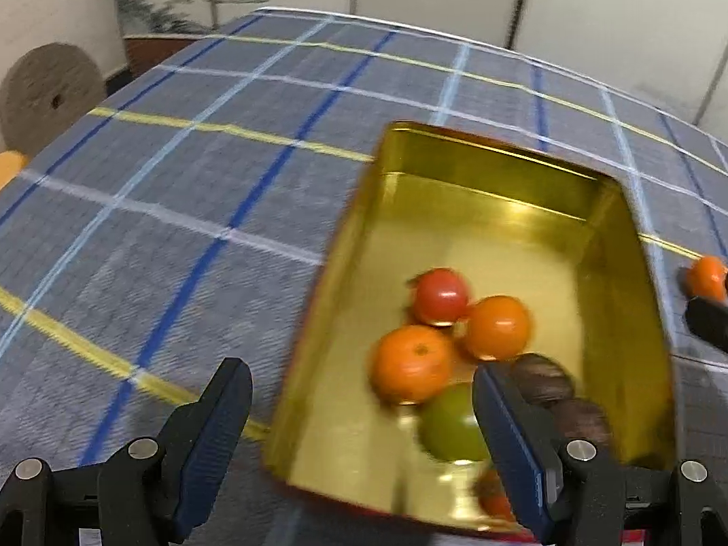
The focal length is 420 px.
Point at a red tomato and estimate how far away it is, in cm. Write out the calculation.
Pixel: (440, 296)
Edges: (411, 297), (470, 297)
Apparent span = 470 − 411 = 59 px
Physical span ≈ 3.1 cm
Distance from the camera = focal length × physical span / apparent span = 420 × 3.1 / 59 = 22.1 cm
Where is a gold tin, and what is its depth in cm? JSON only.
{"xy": [495, 197], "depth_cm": 30.1}
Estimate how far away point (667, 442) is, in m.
0.139
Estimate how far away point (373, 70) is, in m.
0.437
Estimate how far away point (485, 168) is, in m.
0.285
